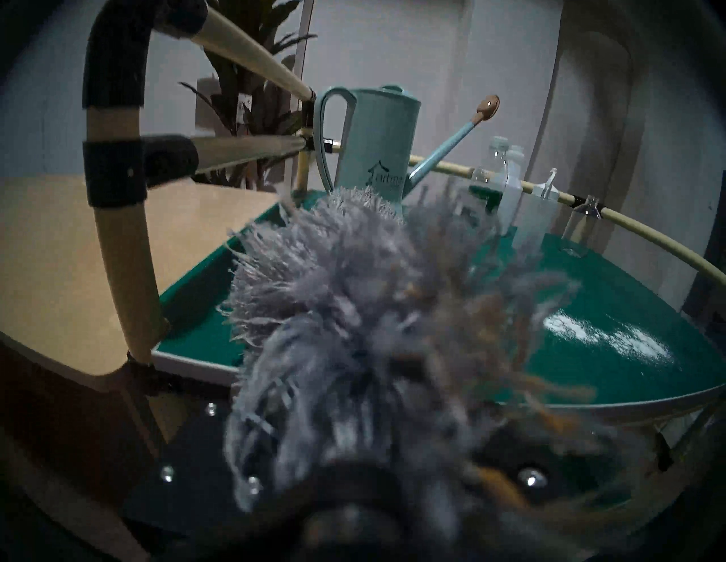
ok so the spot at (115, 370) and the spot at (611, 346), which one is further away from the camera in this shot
the spot at (611, 346)

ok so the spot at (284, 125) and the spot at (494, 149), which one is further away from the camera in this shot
the spot at (284, 125)

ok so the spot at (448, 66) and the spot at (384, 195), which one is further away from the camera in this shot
the spot at (448, 66)

